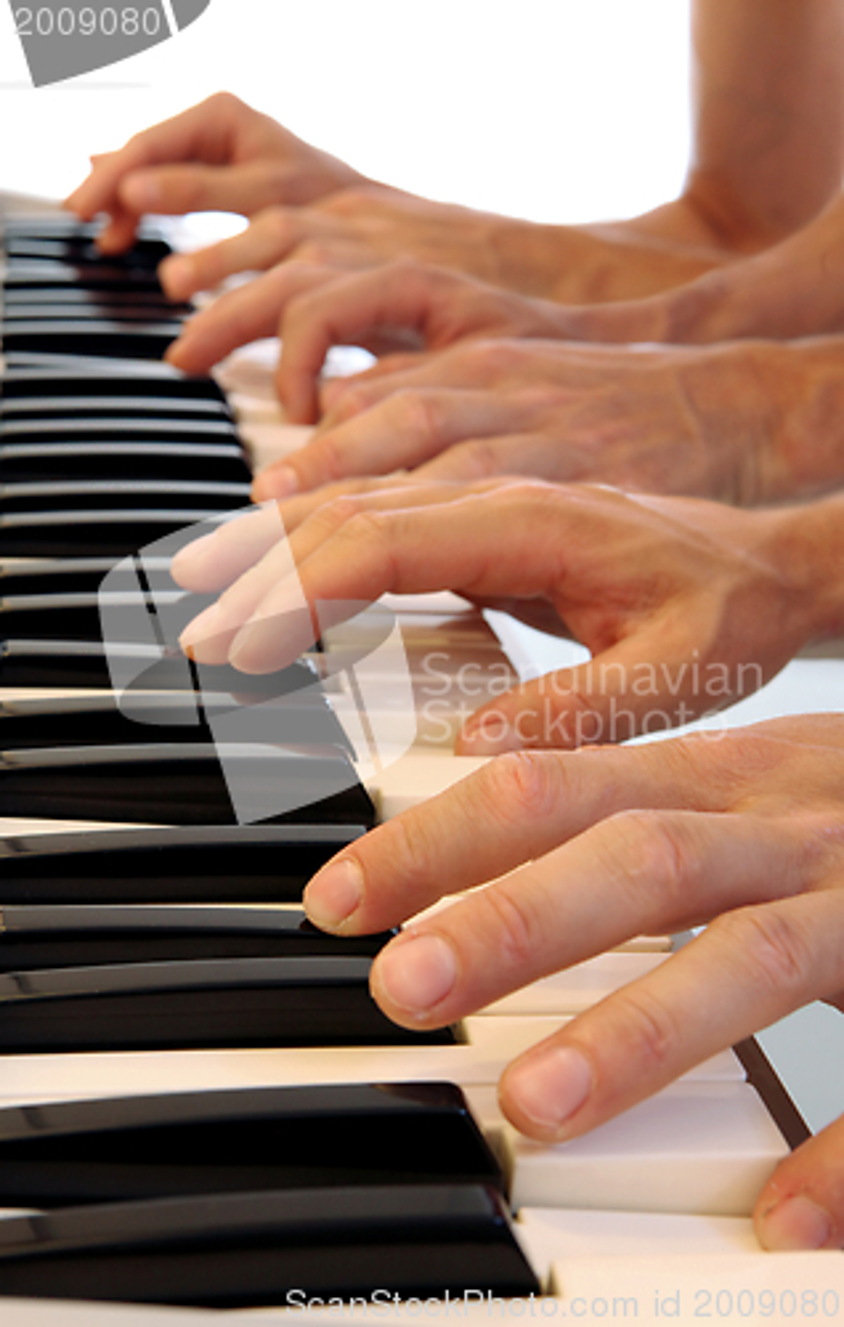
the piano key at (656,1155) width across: 0.019 m
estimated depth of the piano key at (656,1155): 0.339 m
